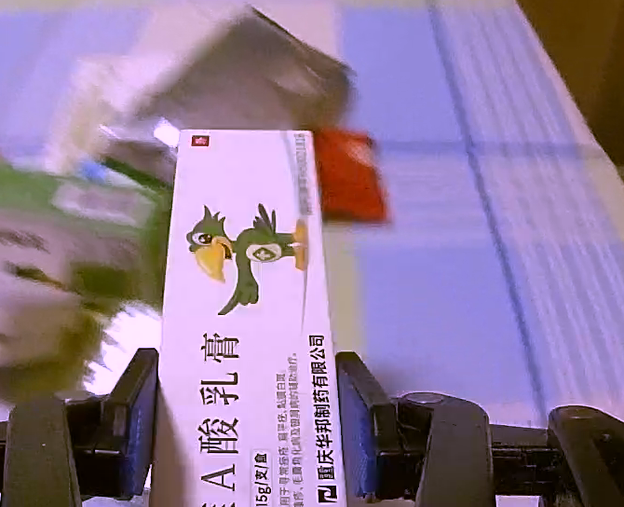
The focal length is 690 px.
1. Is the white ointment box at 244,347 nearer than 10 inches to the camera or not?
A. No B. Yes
B
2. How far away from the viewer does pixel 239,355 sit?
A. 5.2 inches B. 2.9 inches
A
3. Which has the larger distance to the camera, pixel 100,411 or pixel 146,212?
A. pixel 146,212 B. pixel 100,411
A
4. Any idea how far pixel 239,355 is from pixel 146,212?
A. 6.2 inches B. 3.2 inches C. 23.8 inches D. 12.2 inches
A
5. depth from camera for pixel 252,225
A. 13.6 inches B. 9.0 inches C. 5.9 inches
C
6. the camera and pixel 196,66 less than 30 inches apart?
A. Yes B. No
A
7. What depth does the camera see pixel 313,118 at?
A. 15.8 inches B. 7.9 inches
A
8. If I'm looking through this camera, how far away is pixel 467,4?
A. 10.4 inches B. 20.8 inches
B
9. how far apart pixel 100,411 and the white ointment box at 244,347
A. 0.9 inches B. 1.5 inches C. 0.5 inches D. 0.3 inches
B
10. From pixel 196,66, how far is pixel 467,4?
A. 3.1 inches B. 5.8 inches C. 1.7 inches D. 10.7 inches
D
